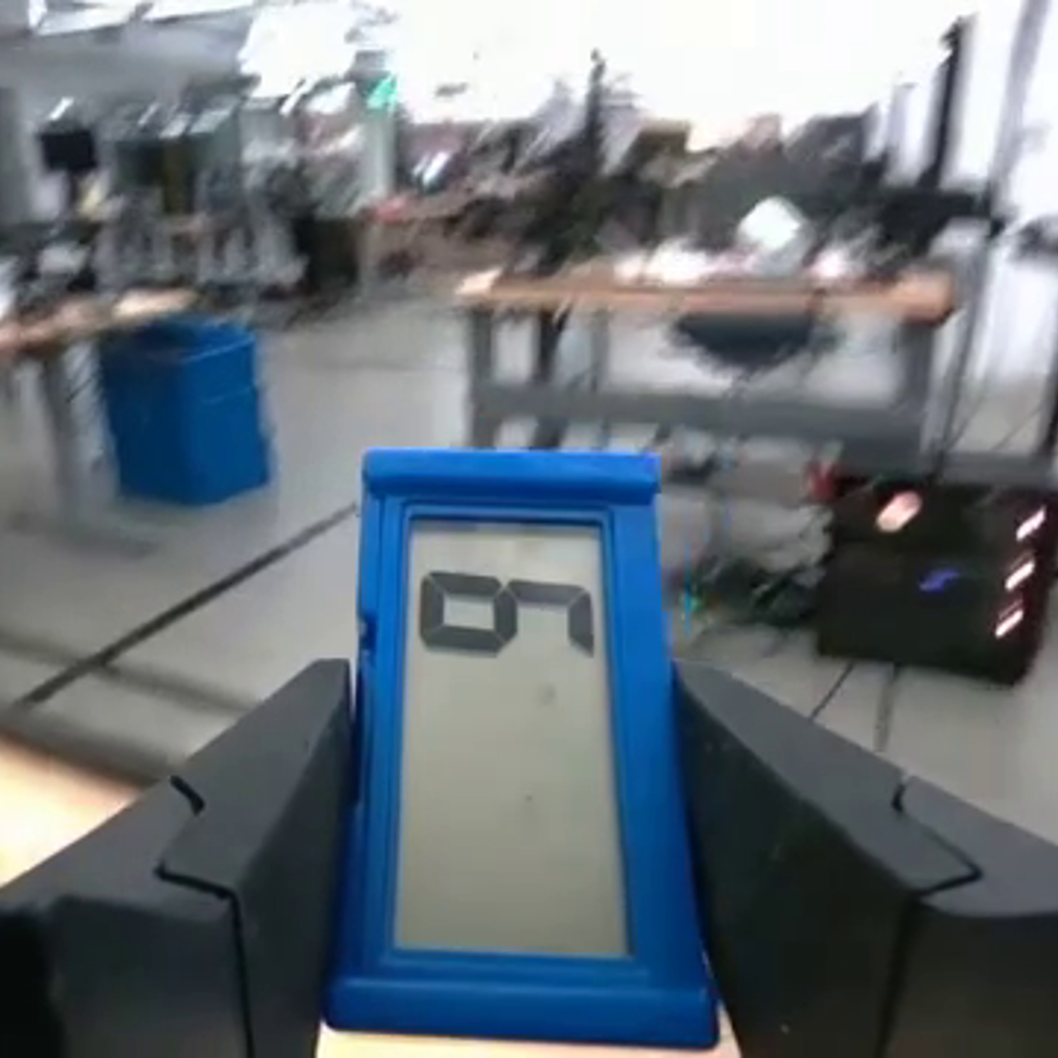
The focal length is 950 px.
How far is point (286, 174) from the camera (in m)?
5.52
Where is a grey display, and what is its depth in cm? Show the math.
Pixel: (509, 868)
Opposite edges: (510, 950), (525, 527)
Size in the image = sqrt((525 - 510)**2 + (950 - 527)**2) = 423 px
True size ~ 4.4 cm
Depth = focal length * true size / size in the image = 950 * 4.4 / 423 = 9.9 cm
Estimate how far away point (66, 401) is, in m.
3.09
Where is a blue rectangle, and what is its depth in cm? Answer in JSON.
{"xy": [451, 994], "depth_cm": 8.3}
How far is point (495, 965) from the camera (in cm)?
8.5
